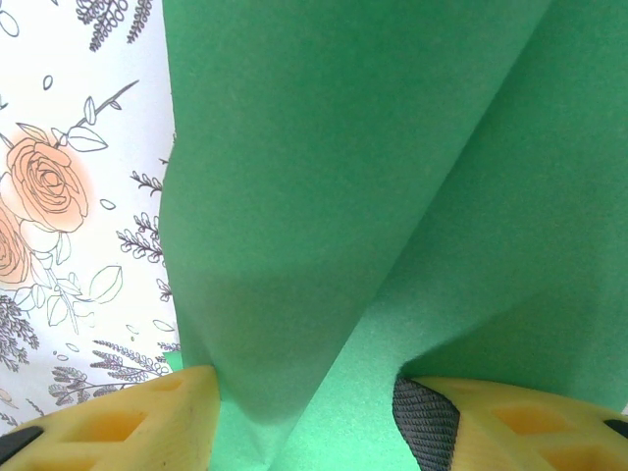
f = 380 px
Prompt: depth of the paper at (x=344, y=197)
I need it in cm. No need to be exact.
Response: about 7 centimetres

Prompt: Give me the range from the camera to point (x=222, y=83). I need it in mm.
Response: about 69 millimetres

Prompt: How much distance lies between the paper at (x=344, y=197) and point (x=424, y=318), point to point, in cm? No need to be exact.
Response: about 3 centimetres

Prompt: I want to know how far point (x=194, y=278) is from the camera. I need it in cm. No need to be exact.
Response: about 9 centimetres

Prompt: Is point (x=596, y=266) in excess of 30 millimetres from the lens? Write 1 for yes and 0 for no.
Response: 1

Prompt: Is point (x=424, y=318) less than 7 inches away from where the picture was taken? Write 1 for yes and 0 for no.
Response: 1

